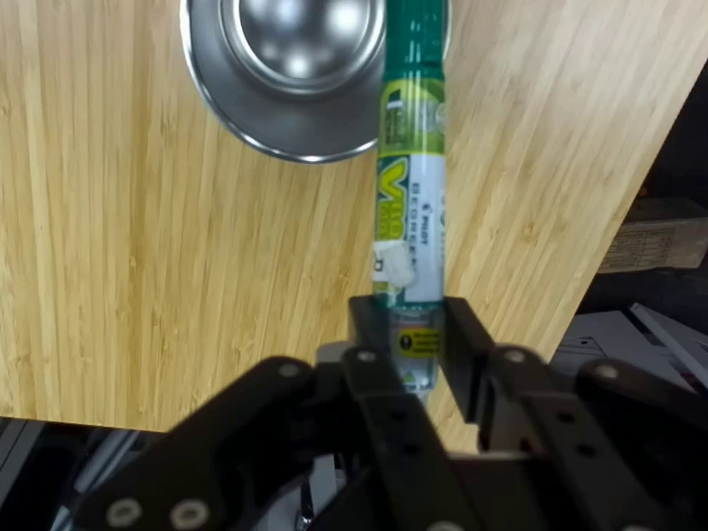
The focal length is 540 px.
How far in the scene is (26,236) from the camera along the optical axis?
317mm

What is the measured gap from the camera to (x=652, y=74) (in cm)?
31.3

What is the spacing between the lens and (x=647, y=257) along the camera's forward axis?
1431 mm

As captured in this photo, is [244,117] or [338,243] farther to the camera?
[338,243]

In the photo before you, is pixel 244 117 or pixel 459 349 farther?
pixel 244 117

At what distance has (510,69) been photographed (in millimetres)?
301

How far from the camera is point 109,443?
729mm

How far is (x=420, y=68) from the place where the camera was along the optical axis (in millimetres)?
169

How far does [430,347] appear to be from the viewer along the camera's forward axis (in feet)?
0.523

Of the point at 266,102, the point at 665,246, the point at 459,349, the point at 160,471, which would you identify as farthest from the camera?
the point at 665,246

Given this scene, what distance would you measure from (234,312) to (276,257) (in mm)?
51

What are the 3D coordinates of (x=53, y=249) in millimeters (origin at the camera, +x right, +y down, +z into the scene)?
(-186, -10, 323)

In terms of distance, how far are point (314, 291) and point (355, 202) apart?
69mm

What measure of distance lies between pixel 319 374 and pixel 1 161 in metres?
0.267

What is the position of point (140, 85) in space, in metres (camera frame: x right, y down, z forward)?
(-0.114, -0.096, 0.281)

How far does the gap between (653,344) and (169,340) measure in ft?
4.931

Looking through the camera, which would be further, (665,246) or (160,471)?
(665,246)

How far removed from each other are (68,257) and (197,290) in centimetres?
8.1

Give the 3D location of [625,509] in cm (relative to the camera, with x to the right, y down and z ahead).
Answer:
(3.7, 3.3, 7.7)

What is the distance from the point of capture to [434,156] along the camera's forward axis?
0.545 ft

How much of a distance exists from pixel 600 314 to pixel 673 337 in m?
0.186

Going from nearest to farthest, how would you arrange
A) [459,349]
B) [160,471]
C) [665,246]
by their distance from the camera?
[160,471], [459,349], [665,246]

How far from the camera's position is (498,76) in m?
0.302
